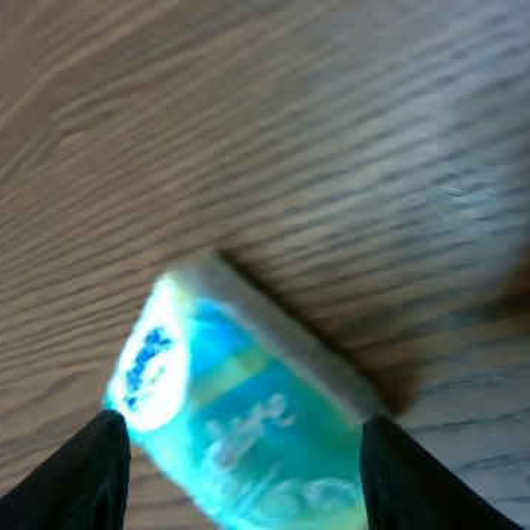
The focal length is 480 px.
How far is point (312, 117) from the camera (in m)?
0.12
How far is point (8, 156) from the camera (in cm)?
18.3
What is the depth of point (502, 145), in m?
0.10
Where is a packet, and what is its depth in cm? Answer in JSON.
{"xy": [230, 405], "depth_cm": 11.1}
